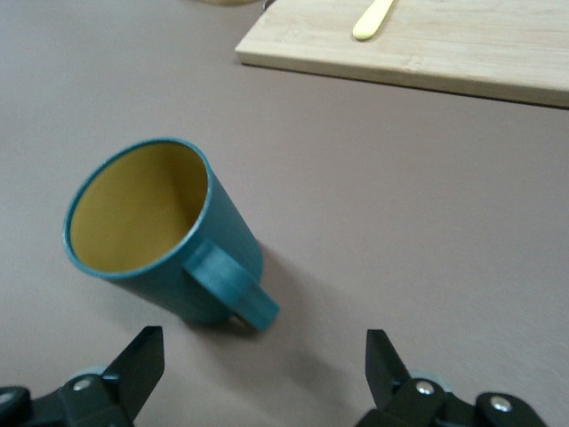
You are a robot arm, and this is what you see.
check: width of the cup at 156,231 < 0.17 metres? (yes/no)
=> yes
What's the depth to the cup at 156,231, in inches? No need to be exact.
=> 9 inches
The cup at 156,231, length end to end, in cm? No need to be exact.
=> 12 centimetres
